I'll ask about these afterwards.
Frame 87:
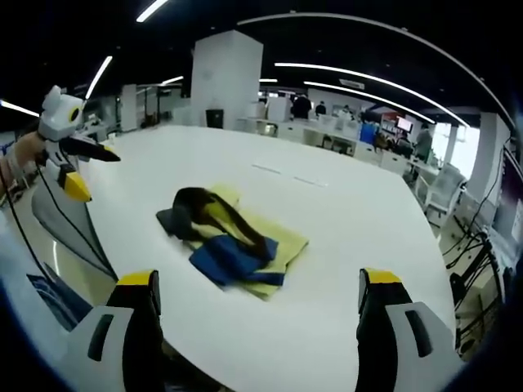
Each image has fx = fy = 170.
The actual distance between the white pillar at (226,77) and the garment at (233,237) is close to 324.5 centimeters.
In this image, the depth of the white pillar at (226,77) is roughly 258.3 centimeters.
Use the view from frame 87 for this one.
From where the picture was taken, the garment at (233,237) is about 27.8 centimeters away.
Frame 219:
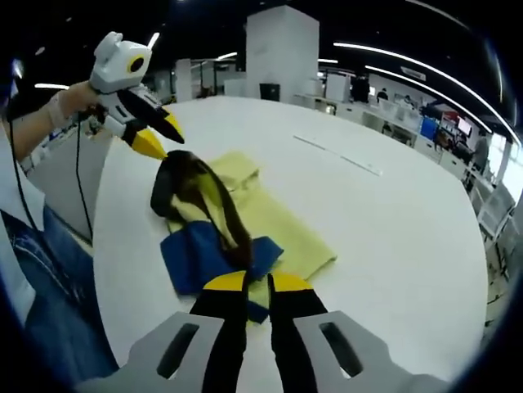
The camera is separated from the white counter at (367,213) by 24.5 centimeters.
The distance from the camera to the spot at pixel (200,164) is 19.7 centimeters.
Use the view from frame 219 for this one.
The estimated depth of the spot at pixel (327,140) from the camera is 52.0 centimeters.
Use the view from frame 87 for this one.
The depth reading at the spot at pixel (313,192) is 51.4 centimeters.
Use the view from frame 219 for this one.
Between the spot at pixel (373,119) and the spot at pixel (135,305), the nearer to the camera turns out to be the spot at pixel (135,305).
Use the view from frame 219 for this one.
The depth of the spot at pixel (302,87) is 235.8 centimeters.
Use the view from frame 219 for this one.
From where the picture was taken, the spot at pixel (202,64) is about 467.0 centimeters away.
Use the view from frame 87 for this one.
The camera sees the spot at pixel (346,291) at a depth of 22.1 centimeters.
